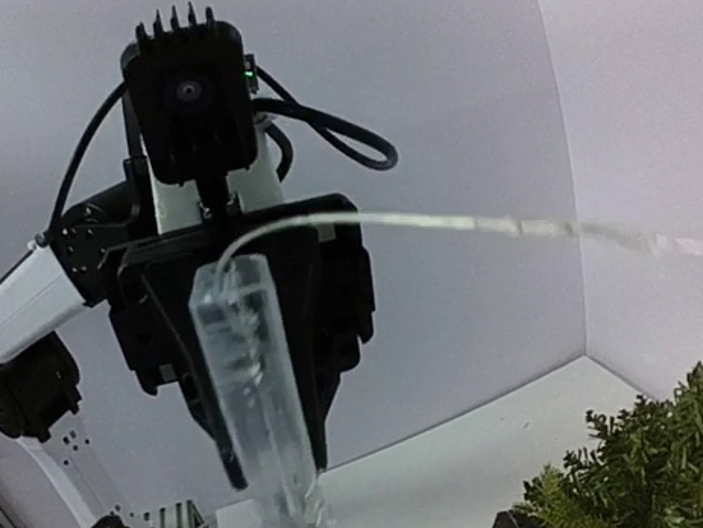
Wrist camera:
The distance from the camera to pixel [231, 521] is 72.9 centimetres.
Of pixel [143, 106] and pixel [113, 76], the one nearer the lens is pixel [143, 106].
Along the camera's viewing axis, pixel [319, 84] is 64.3 centimetres out.
In this image, the depth of pixel [201, 69] is roughly 14.3 centimetres.
The estimated depth of pixel [240, 3] from the camera is 58.6 centimetres.
In camera coordinates, pixel [31, 100] has a depth of 53.5 centimetres.
From pixel [231, 521] to pixel [240, 3] it is 74.1 centimetres.
Pixel [143, 106] and pixel [113, 76] sit about 51.0 centimetres from each other.
